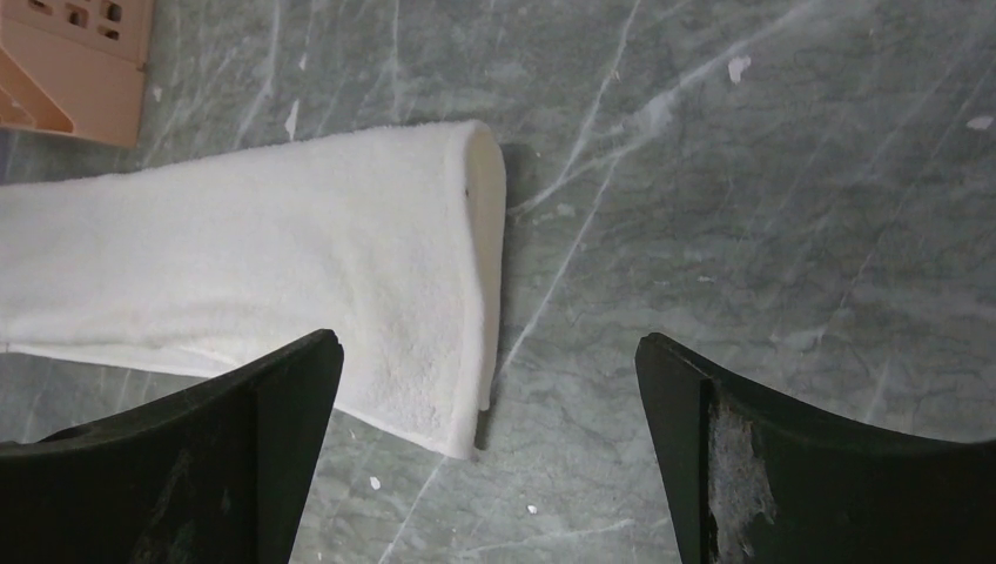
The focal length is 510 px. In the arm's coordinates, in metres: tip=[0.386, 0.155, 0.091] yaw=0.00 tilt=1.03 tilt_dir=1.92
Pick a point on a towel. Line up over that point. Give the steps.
Towel: at (184, 263)
Where the gripper would land: (591, 334)
Error right in the image: about -0.305 m
Error up in the image: about 0.045 m
Image right, in the arm's axes = (cos(yaw), sin(yaw)) = (cos(0.00), sin(0.00)) = (1.000, 0.000)
Image up, in the arm's axes = (-sin(yaw), cos(yaw)) = (0.000, 1.000)
Move = error right * image right + error up * image up = -0.305 * (1.000, 0.000) + 0.045 * (0.000, 1.000) = (-0.305, 0.045) m
Target = tip + move = (0.386, 0.155) + (-0.305, 0.045) = (0.081, 0.200) m
Length of the move = sqrt((-0.305)^2 + 0.045^2) = 0.308 m
Lined up before moving (within 0.02 m)? 0.308 >= 0.02, so no
